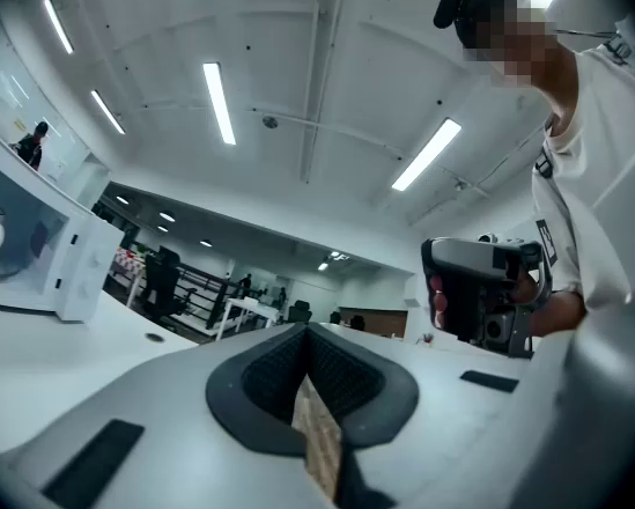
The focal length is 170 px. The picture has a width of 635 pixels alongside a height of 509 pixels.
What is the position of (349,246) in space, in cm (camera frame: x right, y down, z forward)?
(64.1, -14.5, 342.9)

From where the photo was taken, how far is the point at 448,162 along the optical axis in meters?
2.11

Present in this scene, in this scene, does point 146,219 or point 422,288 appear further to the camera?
point 146,219

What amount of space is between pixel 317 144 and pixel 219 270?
4.46 metres

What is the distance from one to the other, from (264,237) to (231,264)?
50.95 inches

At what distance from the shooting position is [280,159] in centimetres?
321.4

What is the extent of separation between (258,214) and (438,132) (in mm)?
3125

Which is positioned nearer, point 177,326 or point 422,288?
point 177,326

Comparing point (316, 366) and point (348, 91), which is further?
point (348, 91)

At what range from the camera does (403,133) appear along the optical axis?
2.12m

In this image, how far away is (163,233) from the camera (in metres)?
4.57

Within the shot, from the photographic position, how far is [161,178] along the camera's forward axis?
9.719ft

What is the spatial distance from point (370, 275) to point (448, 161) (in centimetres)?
362.6

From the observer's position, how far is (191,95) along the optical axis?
6.446 feet

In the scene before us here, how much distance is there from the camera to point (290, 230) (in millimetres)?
3302

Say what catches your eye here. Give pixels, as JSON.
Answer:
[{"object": "microwave", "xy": [46, 258]}]

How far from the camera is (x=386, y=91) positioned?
1.64 m

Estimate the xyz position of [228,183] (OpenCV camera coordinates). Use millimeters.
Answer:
(-1886, -1501, 3247)
